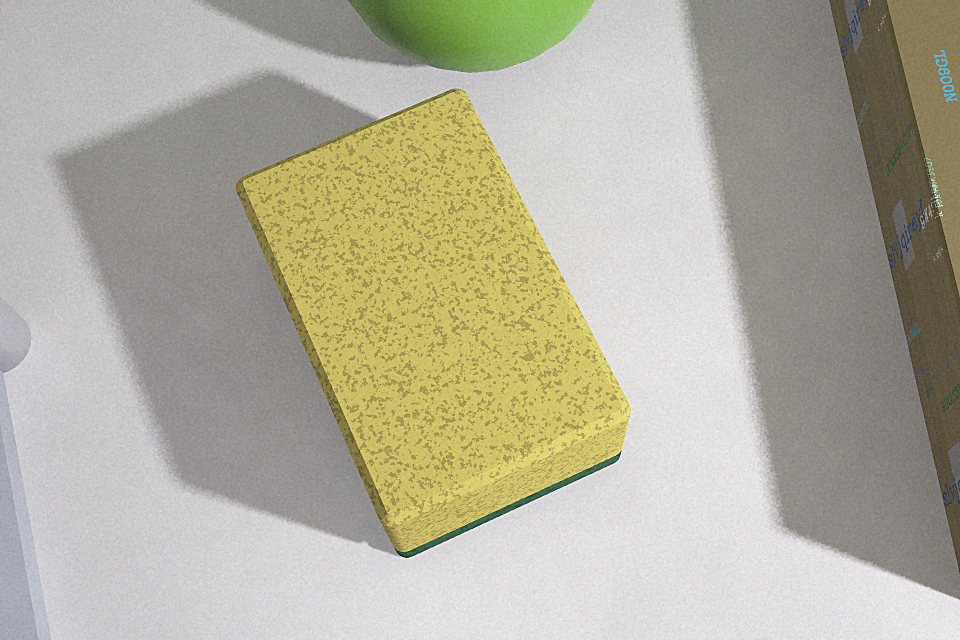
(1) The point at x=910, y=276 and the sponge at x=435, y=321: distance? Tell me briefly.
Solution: The point at x=910, y=276 and the sponge at x=435, y=321 sit about 110 mm from each other.
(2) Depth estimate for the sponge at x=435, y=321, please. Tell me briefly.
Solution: Looking through the camera, the sponge at x=435, y=321 is about 272 mm away.
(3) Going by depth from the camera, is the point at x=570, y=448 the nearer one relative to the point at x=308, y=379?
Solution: yes
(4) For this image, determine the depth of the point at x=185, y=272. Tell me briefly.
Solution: Along the camera's viewing axis, the point at x=185, y=272 is 318 mm out.
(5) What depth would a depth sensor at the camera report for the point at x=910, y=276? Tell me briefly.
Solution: The point at x=910, y=276 has a depth from the camera of 297 mm.
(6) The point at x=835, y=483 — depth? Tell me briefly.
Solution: The depth of the point at x=835, y=483 is 294 mm.
